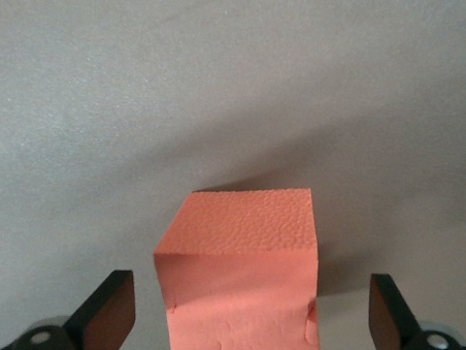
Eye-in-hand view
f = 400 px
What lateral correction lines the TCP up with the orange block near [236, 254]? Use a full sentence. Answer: The TCP must translate sideways to align with the orange block, by 0.4 cm to the left.
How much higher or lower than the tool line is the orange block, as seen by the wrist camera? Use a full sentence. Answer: On the wrist cam picture, the orange block is away from where the fingers aim, vertically, by 2.7 cm up.
